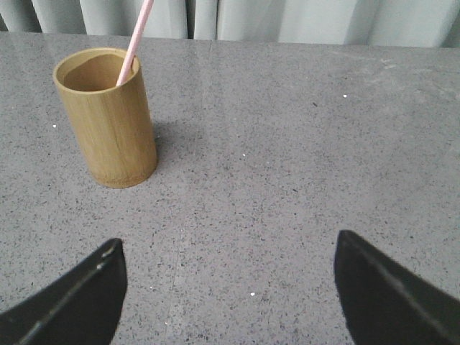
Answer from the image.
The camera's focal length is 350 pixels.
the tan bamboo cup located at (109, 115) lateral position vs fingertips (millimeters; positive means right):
-113
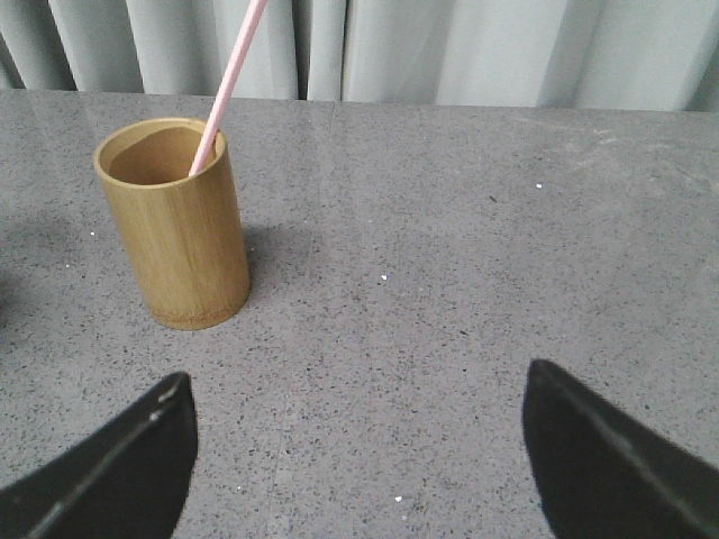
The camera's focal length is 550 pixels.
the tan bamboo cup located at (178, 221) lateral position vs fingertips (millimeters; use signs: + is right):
-111
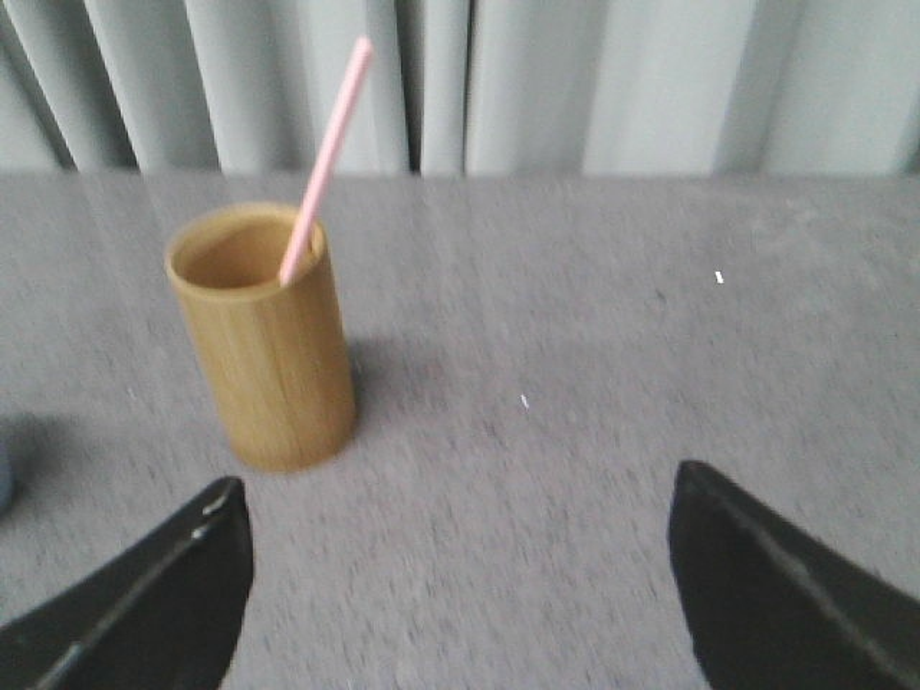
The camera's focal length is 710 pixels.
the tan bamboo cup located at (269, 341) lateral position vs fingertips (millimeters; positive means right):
-95
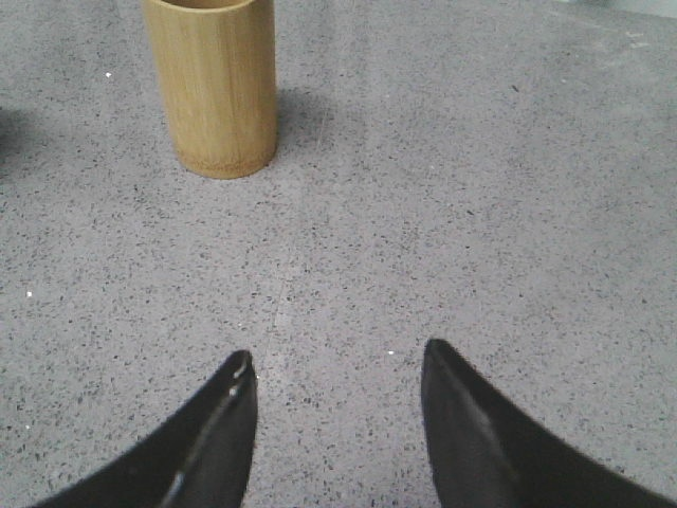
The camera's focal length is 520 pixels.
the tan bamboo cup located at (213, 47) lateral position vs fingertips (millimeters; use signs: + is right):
-75
